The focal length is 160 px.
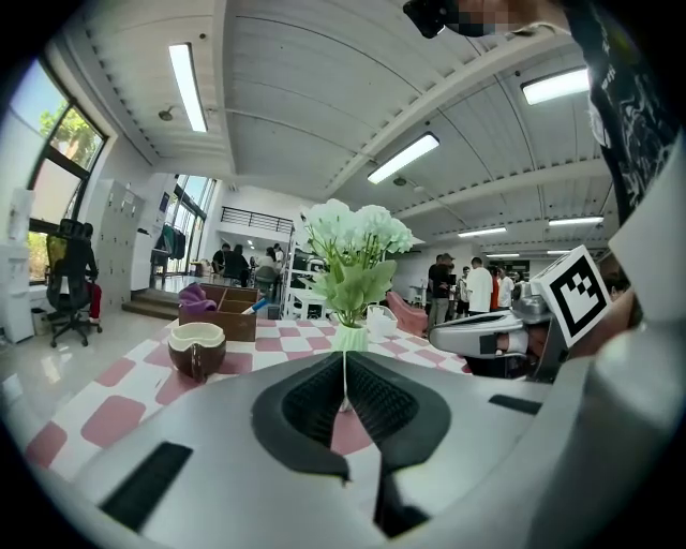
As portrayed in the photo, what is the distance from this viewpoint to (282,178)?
2.886m

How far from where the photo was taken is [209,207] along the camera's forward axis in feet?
16.190

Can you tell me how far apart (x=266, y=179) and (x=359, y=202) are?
215.3 cm

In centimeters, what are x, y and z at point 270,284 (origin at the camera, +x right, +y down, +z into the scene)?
(-165.5, 25.4, 351.8)

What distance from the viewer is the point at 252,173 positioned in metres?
2.606

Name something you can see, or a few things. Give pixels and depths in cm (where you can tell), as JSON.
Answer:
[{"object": "bowl", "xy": [196, 350]}, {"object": "flowers", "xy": [355, 231], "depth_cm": 18.2}, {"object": "vase", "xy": [351, 338], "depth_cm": 19.5}]

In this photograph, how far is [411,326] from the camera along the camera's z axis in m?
2.293

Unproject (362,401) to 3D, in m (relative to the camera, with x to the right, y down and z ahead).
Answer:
(0.012, 0.075, 0.080)

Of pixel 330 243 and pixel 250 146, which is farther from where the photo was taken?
pixel 250 146

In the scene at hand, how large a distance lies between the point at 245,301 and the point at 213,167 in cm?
353.8

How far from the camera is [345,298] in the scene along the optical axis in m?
0.194

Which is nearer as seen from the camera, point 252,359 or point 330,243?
point 330,243

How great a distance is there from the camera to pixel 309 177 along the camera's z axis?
290.6cm

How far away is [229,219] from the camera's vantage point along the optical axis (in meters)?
5.329

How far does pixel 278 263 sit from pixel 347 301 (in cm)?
366.2

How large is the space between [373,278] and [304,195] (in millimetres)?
3505

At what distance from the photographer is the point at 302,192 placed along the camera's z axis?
310.8cm

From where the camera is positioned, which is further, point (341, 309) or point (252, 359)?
point (252, 359)
